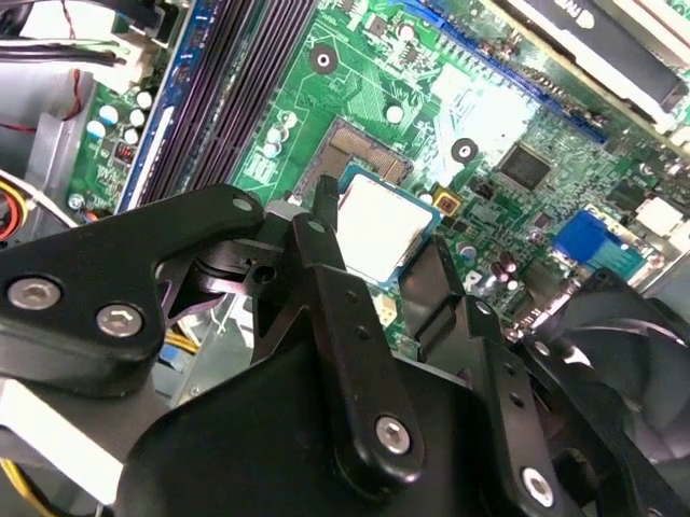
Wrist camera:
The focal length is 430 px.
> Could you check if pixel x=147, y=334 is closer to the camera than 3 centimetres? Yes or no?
No
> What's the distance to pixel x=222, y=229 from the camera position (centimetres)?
9.7 centimetres
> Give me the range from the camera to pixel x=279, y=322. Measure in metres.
0.099 metres
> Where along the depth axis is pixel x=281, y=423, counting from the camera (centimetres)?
6.3 centimetres
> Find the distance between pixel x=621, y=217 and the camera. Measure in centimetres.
20.9 centimetres
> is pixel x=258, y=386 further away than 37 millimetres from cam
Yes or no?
Yes
